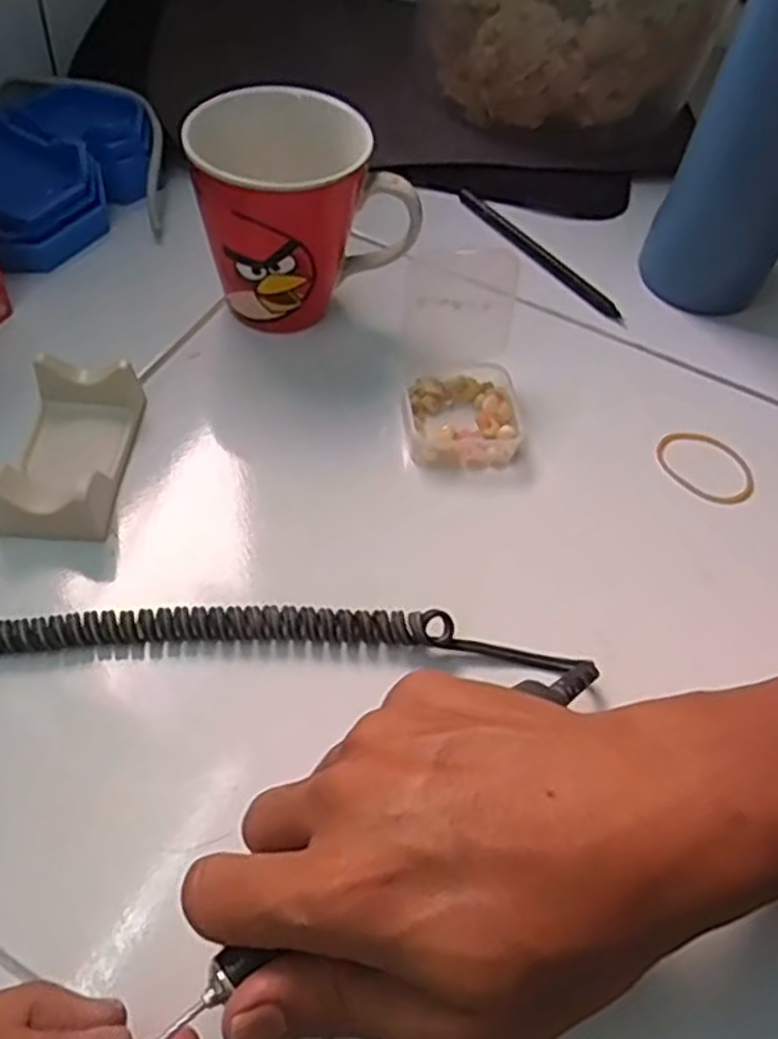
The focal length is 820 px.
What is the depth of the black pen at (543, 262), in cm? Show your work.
Edges: (458, 191), (623, 321)
Actual span across the view: about 12.8 cm
Span in pixels = sqrt((623 - 458)^2 + (321 - 191)^2) = 210 px
Depth = focal length * actual span / span in pixels = 820 * 12.8 / 210 = 50.0 cm
